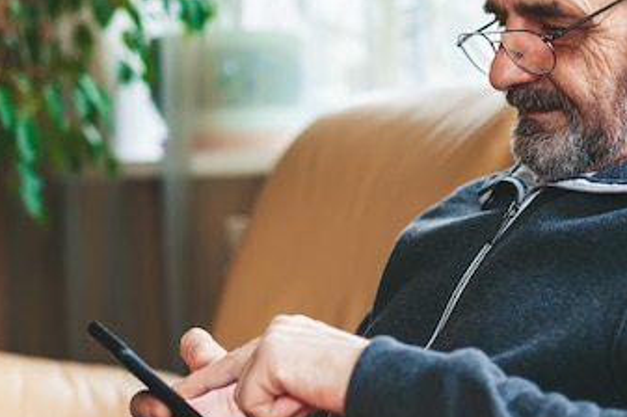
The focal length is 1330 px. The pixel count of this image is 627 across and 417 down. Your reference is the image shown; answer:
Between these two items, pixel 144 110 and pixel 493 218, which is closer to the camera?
pixel 493 218

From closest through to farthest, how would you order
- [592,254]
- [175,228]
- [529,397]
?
1. [529,397]
2. [592,254]
3. [175,228]

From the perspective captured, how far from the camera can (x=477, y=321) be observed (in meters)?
1.14

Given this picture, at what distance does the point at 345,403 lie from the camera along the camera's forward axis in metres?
0.95

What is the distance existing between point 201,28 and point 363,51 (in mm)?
307

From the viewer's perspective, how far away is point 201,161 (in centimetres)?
274

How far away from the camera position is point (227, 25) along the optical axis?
2789 millimetres

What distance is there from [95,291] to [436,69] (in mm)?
1212

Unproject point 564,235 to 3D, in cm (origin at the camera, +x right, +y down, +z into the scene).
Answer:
(21, 2, 112)

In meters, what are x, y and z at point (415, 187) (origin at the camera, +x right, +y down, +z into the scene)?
(0.13, -0.03, 1.70)

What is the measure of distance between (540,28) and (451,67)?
113 cm

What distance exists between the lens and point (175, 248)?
2.85 meters

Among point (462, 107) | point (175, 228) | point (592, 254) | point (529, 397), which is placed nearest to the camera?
point (529, 397)

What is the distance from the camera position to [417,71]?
2374mm

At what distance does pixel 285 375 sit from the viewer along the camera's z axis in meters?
0.98

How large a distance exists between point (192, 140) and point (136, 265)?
1.67 feet

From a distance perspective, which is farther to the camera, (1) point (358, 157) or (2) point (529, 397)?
(1) point (358, 157)

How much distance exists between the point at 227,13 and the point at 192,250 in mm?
516

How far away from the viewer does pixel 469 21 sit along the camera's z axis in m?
2.24

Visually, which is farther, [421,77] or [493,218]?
[421,77]

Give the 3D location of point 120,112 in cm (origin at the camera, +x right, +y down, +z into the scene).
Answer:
(-44, -22, 308)

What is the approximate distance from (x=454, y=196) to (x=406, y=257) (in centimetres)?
10

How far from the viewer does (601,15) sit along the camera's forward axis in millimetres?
1160
